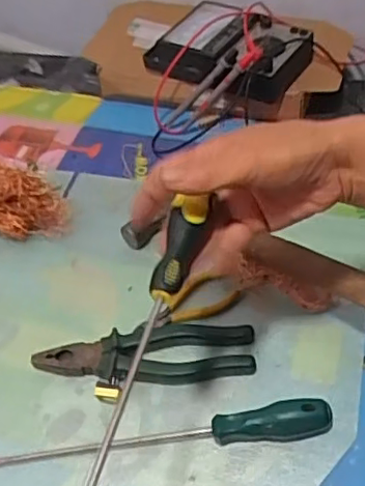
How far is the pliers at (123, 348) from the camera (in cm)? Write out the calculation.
Edges: (30, 359), (250, 345)
Actual size parallel to the image plane ≈ 20.0 cm
Apparent size = √((250 − 30)² + (359 − 345)²) = 220 px
Focal length ≈ 620 px
Distance = focal length × actual size / apparent size = 620 × 20.0 / 220 = 56.4 cm
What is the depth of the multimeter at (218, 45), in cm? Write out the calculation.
Edges: (166, 31), (302, 74)
Actual size parallel to the image plane ≈ 17.5 cm
Apparent size = √((302 − 166)² + (74 − 31)²) = 143 px
Distance = focal length × actual size / apparent size = 620 × 17.5 / 143 = 75.9 cm
